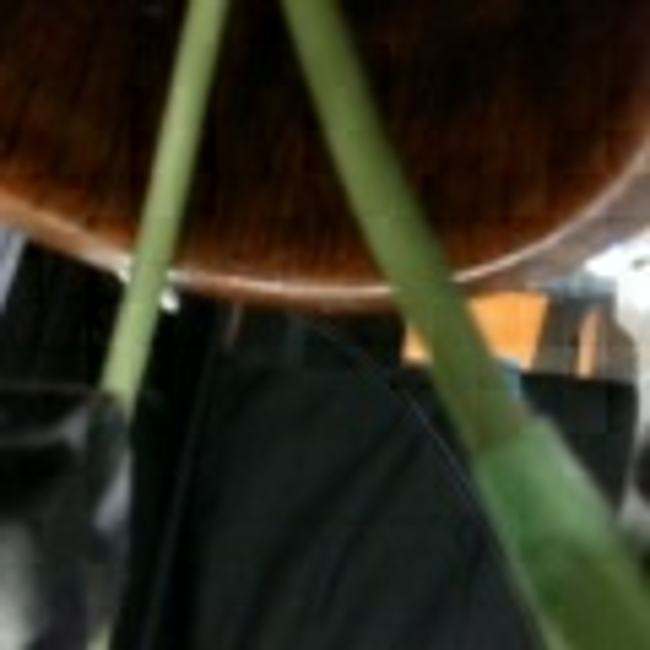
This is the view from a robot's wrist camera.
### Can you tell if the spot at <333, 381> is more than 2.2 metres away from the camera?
Nope.

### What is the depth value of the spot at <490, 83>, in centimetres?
The spot at <490, 83> sits about 10.2 centimetres away.

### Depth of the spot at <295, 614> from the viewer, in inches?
About 43.0 inches.

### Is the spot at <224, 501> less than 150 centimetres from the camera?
Yep.

